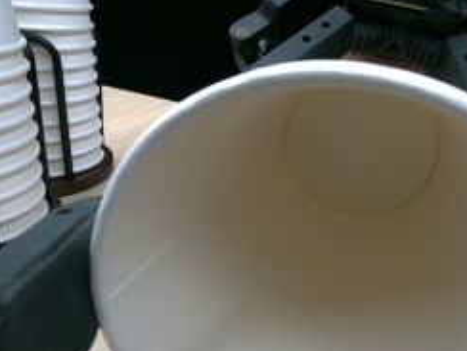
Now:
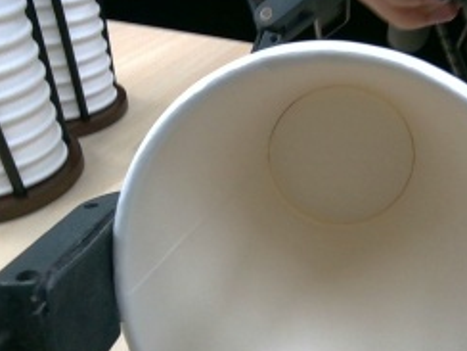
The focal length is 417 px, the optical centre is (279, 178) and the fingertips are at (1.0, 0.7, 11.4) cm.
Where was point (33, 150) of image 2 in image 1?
[14, 207]
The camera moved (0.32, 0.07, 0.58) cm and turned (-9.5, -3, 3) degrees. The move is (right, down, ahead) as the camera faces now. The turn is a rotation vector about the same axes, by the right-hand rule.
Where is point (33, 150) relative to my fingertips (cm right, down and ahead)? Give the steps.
In image 1: (14, 207)
Lens distortion: small, but the point shifts too little to triangulate reliably
Depth by eye: about 26.7 cm
Right of the camera = (x - centre x) * depth / focal length = (33 - 279) * 26.7 / 417 = -15.8 cm
Down from the camera = (y - centre y) * depth / focal length = (150 - 178) * 26.7 / 417 = -1.8 cm
Offset = (right, down, depth) - fingertips = (-15.8, -1.8, 26.7) - (1.0, 0.7, 11.4) = (-16.8, -2.5, 15.3) cm
Between the fingers? no
